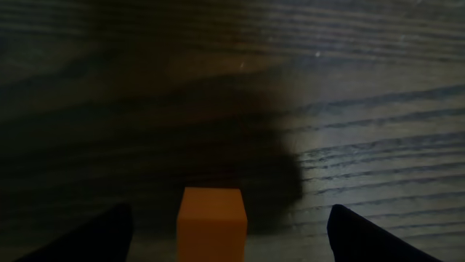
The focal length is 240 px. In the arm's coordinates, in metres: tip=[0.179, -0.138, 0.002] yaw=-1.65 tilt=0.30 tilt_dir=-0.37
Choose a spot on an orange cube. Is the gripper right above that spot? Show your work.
Orange cube: pixel (211, 223)
Where the gripper would land: (228, 218)
Gap right in the picture ~ -0.008 m
Gap up in the picture ~ 0.006 m, after correcting for the viewing angle (in raw pixels, the point is below the landing spot)
Picture right, in the arm's axes = (cos(yaw), sin(yaw)) = (cos(-1.65), sin(-1.65)) = (-0.079, -0.997)
Picture up, in the arm's axes = (-sin(yaw), cos(yaw)) = (0.997, -0.079)
Move = gap right * picture right + gap up * picture up = -0.008 * (-0.079, -0.997) + 0.006 * (0.997, -0.079) = (0.007, 0.008) m
New position = tip + move = (0.179, -0.138) + (0.007, 0.008) = (0.186, -0.130) m
Distance to move = sqrt(0.007**2 + 0.008**2) = 0.011 m
Lined up (within 0.02 m)? 0.011 < 0.02, so yes
